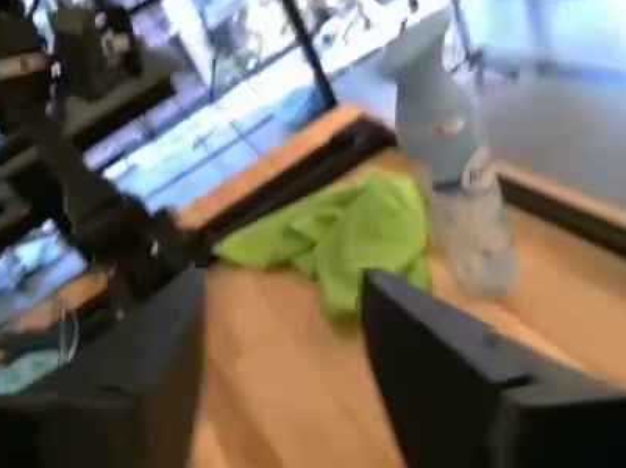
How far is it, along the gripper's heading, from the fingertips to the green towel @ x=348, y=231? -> roughly 40.1 cm
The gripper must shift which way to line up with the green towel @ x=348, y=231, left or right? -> right
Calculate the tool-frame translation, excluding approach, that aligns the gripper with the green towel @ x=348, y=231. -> right by 10.2 cm / down by 16.3 cm
